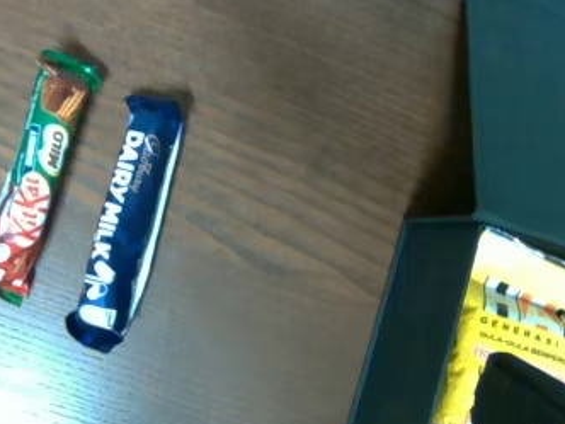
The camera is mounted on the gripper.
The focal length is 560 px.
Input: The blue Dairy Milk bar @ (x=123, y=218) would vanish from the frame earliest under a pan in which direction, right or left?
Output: Right.
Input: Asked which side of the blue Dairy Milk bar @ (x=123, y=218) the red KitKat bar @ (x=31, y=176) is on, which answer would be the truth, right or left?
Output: Left.
